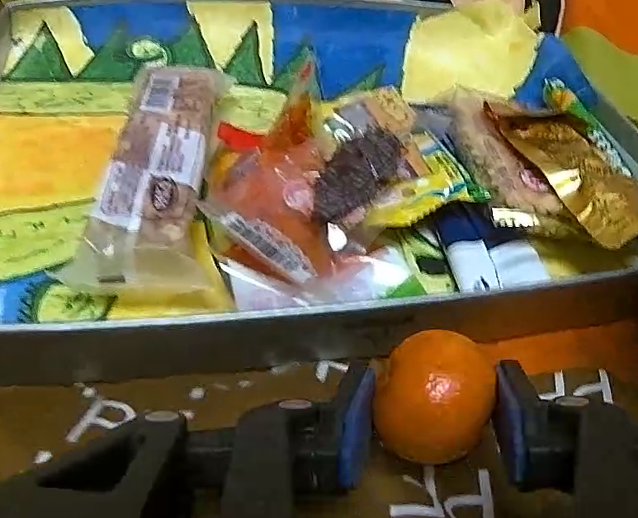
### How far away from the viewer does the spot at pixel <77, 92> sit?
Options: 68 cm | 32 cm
32 cm

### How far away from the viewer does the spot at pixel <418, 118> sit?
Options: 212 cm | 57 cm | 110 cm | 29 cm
29 cm

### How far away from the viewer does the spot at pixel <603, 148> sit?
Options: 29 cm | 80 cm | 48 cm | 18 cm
29 cm

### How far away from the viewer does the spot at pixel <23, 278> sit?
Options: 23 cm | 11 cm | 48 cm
23 cm

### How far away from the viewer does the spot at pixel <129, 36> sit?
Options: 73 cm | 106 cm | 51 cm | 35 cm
35 cm

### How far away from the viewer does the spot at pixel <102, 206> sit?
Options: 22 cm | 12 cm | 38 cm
22 cm

